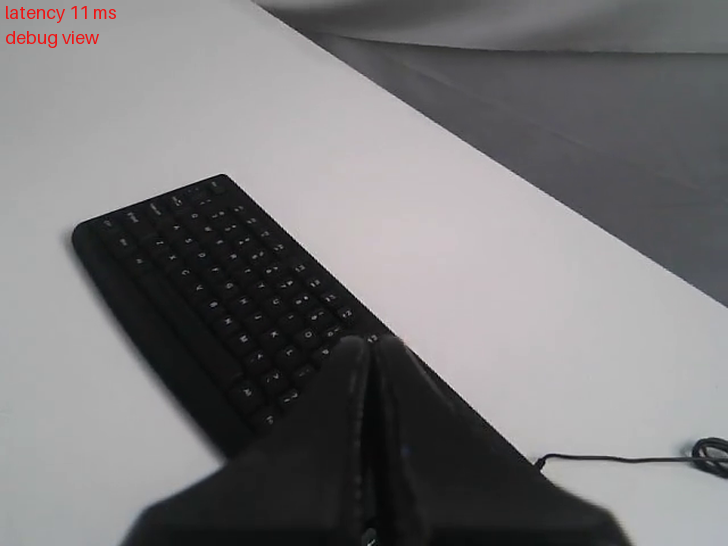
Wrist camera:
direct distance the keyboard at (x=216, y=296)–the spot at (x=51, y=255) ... 0.14 metres.
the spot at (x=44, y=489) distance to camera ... 0.32 metres.
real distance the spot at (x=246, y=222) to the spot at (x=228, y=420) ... 0.18 metres.
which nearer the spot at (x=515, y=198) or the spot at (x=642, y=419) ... The spot at (x=642, y=419).
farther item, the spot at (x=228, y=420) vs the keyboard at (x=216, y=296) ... The keyboard at (x=216, y=296).
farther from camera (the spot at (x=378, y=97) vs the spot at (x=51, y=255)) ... The spot at (x=378, y=97).
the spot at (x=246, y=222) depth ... 0.47 metres.
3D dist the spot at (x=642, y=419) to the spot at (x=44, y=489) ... 0.41 metres.
